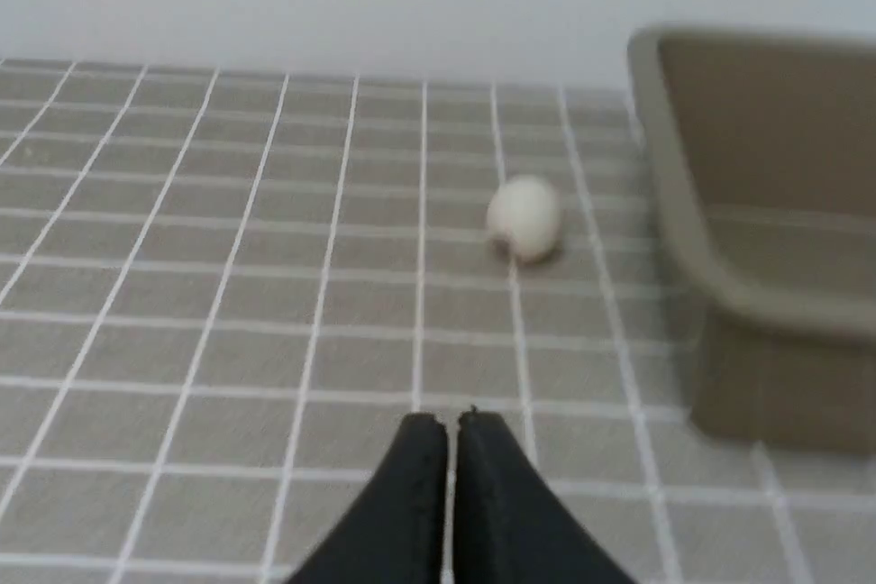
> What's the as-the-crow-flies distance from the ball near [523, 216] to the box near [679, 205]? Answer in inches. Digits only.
5
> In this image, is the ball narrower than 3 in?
Yes
